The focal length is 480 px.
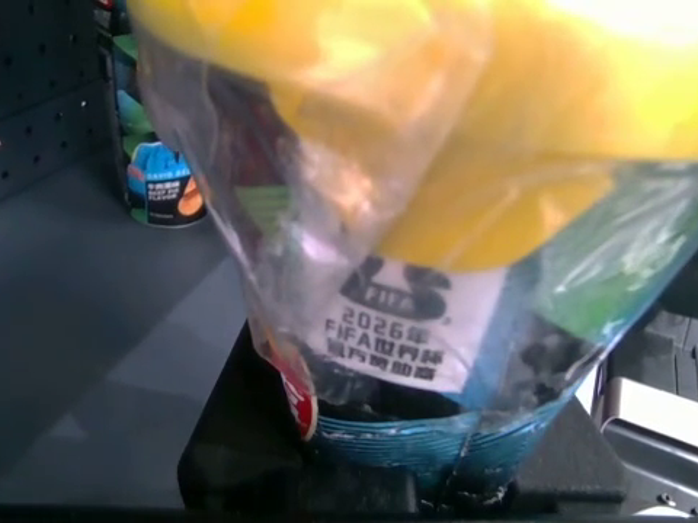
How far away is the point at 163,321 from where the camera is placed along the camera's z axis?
299 millimetres

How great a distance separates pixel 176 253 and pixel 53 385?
119 mm

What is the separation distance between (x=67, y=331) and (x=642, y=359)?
1.684 ft

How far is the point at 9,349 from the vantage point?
262 millimetres

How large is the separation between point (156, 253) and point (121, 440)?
13.5 cm

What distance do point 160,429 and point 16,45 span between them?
24.8cm

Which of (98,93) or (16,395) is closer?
(16,395)

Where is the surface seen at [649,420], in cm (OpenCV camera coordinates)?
(27.5, 14.6, 44.2)

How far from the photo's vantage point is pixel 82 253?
0.32 metres

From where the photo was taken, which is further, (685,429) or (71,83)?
(685,429)

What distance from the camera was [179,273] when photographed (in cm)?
32.8

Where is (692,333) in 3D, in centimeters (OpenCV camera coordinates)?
(37.5, 7.8, 52.8)

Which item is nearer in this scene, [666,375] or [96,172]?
[96,172]

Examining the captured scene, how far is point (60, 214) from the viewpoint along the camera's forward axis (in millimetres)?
337

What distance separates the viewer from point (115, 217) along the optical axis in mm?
348

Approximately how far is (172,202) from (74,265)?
7.6cm

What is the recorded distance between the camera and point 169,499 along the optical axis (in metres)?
0.23

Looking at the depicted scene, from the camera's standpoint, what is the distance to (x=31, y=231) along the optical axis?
0.32 meters

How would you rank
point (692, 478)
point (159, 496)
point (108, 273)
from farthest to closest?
point (692, 478)
point (108, 273)
point (159, 496)

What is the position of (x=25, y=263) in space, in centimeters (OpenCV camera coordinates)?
(-20.6, 0.1, 30.2)

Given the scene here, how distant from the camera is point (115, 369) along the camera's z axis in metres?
0.27

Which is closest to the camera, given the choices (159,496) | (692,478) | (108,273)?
(159,496)

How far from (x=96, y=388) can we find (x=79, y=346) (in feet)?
0.10
